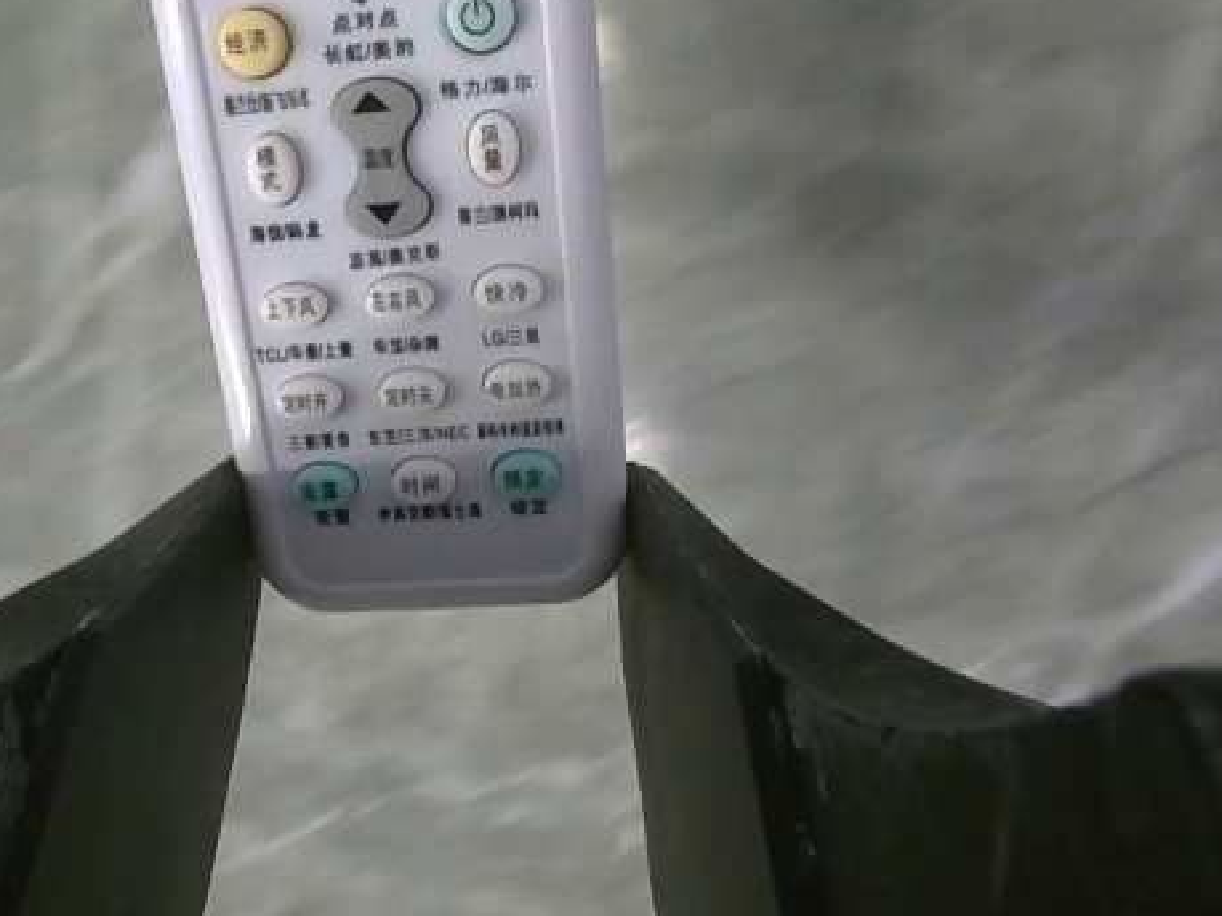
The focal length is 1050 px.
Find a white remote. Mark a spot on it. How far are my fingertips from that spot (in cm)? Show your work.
Where the fingertips would meet: pixel (437, 489), depth: about 14.9 cm
White remote: pixel (390, 126), depth: about 11.6 cm
Ahead = object depth - fingertip depth = 11.6 - 14.9 = -3.3 cm
Right of the fingertips: about -0.4 cm
Down from the fingertips: about -4.4 cm
Total distance = sqrt(ahead^2 + right^2 + down^2) = sqrt((-3.3)^2 + (-0.4)^2 + (-4.4)^2) = 5.5 cm
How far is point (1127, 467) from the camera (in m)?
0.175
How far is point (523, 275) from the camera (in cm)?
12.0
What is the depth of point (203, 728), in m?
0.115
